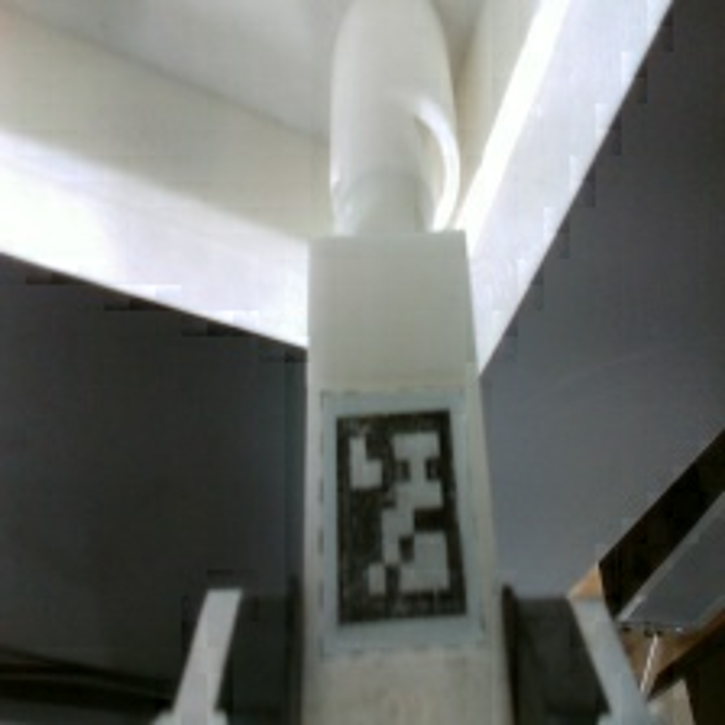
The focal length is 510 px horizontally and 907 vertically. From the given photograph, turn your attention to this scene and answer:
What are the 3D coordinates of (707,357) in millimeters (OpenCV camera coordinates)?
(143, 0, 216)

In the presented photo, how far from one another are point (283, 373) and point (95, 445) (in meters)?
0.095

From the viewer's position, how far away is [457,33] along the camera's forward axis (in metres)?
0.141

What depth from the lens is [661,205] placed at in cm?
17.6

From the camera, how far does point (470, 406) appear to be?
0.079 metres

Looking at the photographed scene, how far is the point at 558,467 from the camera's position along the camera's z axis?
25.5 cm

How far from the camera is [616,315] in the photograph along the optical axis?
20.2 cm

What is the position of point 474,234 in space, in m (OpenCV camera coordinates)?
(0.029, -0.019, 0.140)

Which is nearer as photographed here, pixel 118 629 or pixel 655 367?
pixel 655 367

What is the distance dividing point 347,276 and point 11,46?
0.104 m

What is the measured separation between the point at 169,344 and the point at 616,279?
174mm

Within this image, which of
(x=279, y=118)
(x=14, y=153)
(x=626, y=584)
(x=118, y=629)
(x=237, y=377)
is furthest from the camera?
(x=626, y=584)

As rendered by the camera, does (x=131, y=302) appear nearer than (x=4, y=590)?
Yes

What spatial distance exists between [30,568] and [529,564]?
0.958ft

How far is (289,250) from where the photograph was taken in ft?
0.458

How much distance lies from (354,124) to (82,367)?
0.151 metres

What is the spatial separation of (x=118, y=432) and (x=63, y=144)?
12.6cm

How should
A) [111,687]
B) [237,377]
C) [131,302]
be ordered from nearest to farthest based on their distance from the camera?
[131,302] → [237,377] → [111,687]

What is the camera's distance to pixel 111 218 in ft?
0.437

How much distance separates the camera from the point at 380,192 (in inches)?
3.80

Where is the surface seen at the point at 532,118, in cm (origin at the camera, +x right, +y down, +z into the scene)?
(4.0, -3.2, 12.3)

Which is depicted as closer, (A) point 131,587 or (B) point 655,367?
(B) point 655,367

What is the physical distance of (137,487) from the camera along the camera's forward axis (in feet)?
0.840
